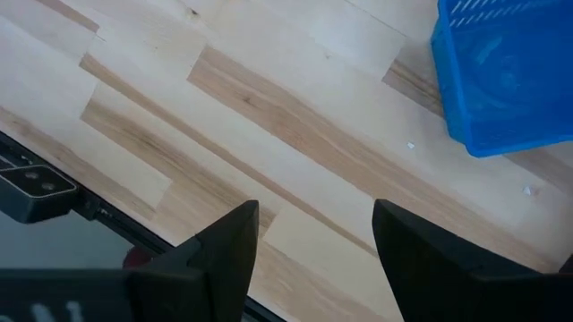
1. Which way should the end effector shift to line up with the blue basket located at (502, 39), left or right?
Right
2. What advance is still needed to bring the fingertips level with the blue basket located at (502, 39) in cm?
16.8 centimetres
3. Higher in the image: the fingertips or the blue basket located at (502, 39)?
The blue basket located at (502, 39)
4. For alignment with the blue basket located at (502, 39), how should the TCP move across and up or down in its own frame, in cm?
Right: 16.9 centimetres; up: 6.7 centimetres
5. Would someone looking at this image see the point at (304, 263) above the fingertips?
No
